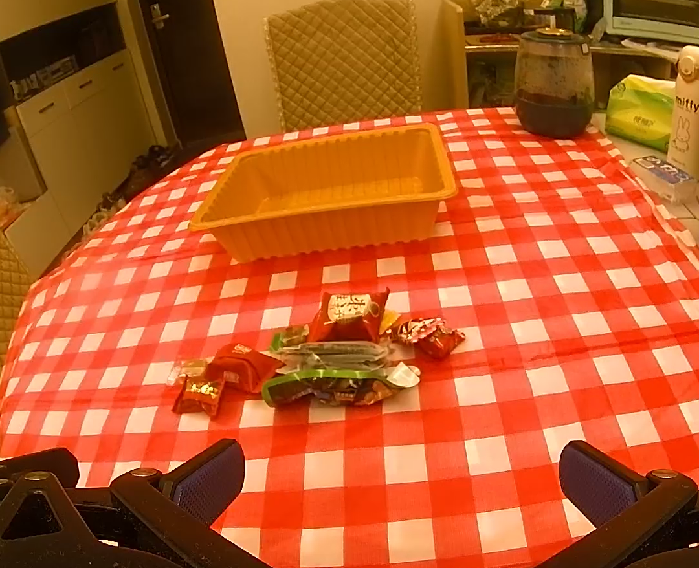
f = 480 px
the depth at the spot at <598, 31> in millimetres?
1091 mm
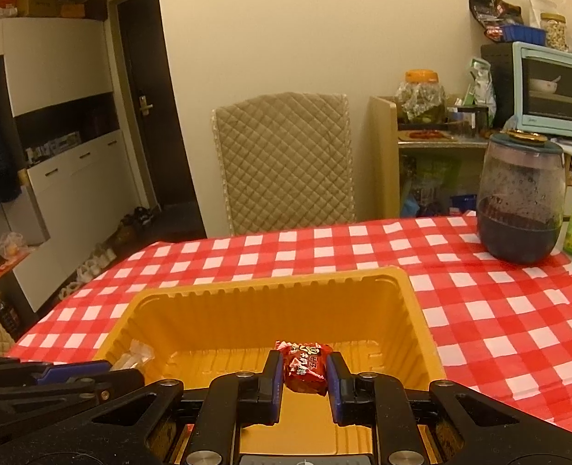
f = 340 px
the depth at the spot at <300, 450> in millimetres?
215 mm
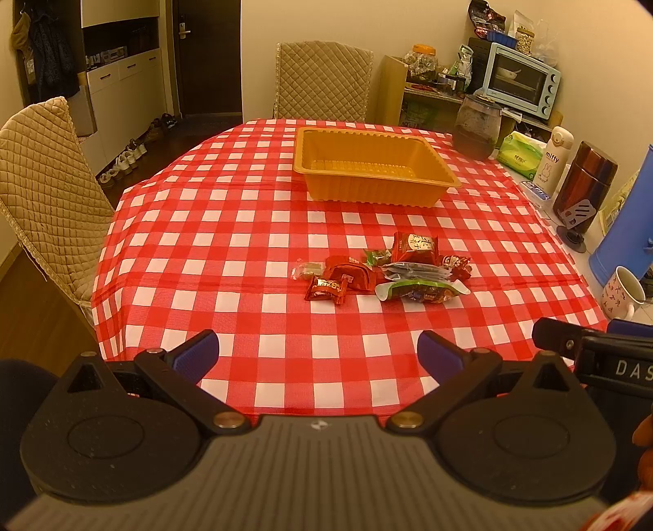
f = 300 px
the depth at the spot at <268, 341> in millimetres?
306 mm
